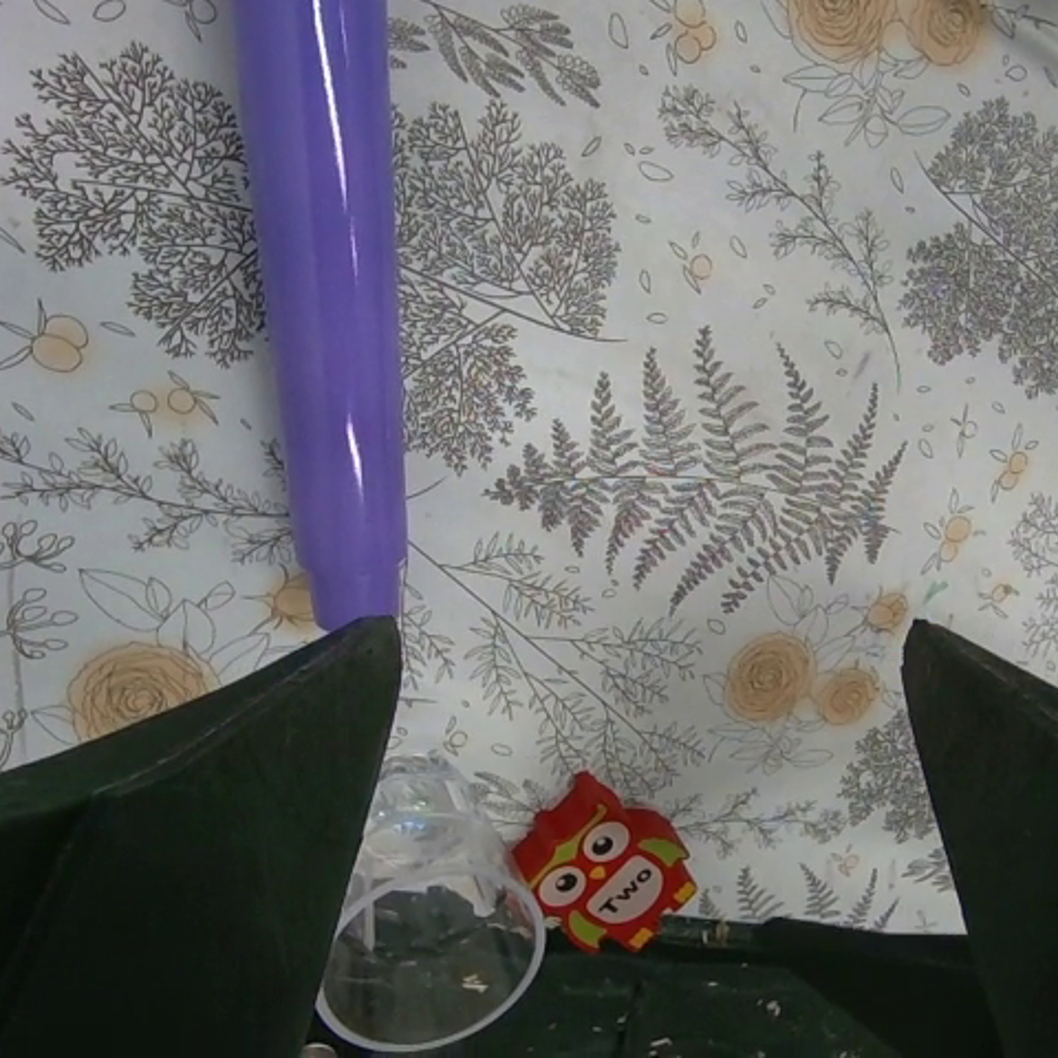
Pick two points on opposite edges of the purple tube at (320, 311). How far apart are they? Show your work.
Physical size ≈ 3.1 cm
Opposite edges: (267, 316), (394, 306)
Size in pixels = sqrt((394 - 267)^2 + (316 - 306)^2) = 127 px
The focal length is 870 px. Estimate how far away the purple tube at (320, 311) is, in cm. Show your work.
Distance from the camera = focal length * physical size / size in pixels = 870 * 3.1 / 127 = 21.2 cm
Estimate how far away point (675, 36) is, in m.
0.249
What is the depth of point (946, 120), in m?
0.289
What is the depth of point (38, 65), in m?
0.201
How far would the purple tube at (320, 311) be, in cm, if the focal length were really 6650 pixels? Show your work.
Distance from the camera = focal length * physical size / size in pixels = 6650 * 3.1 / 127 = 162.3 cm
